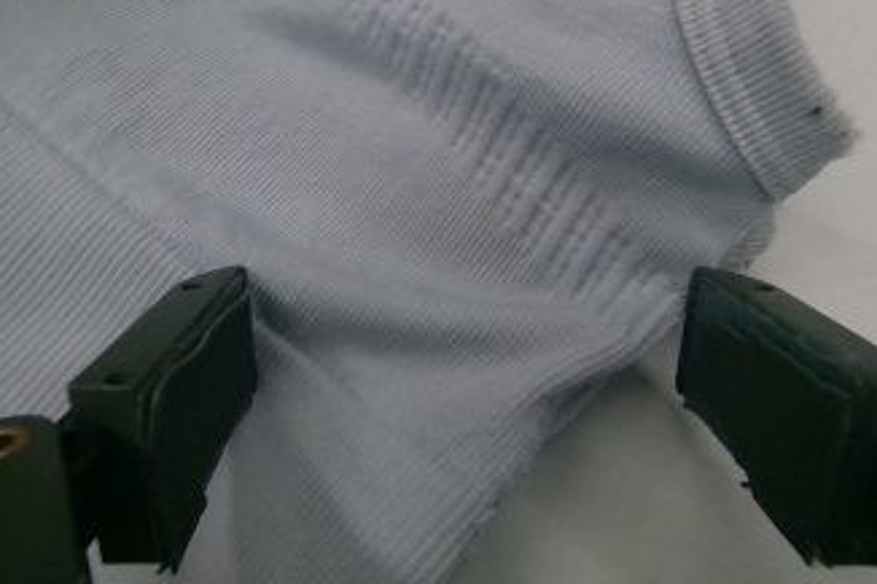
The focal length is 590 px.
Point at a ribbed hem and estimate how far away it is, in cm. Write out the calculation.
Pixel: (786, 122)
Edge pixels: (704, 80), (796, 37)
Size in pixels = √((796 − 704)² + (80 − 37)²) = 102 px
Physical size ≈ 1.5 cm
Distance = focal length × physical size / size in pixels = 590 × 1.5 / 102 = 8.7 cm
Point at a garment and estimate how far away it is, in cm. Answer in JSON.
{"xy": [474, 130], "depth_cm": 9.3}
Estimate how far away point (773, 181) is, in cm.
9.5
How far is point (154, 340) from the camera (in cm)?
7.0
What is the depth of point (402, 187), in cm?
9.6
